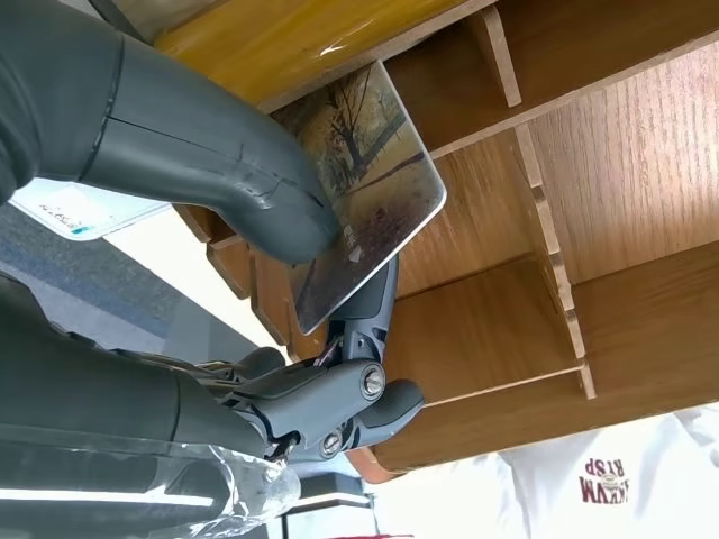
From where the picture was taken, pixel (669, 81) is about 8 in away.
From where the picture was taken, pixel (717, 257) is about 9 in away.
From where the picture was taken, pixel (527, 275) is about 9 in away.
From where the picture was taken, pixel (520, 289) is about 9 in away.
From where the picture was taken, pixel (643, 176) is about 9 in away.
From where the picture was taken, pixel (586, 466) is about 30 in away.
